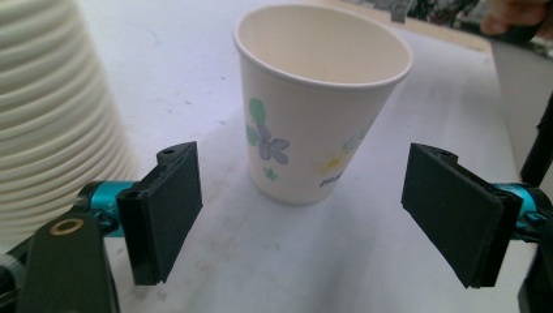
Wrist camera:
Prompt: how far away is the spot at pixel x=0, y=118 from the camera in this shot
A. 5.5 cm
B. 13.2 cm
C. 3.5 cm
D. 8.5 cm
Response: D.

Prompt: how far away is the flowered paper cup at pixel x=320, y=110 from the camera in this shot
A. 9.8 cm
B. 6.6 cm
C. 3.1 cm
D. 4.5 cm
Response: A.

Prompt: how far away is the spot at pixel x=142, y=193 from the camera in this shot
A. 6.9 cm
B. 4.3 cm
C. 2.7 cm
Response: A.

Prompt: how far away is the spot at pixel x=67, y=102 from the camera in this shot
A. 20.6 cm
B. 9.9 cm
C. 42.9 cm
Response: B.

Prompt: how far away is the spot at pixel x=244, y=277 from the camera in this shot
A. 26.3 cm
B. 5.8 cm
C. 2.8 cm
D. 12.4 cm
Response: D.

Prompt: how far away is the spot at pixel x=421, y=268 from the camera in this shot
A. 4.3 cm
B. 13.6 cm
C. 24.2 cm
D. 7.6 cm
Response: B.

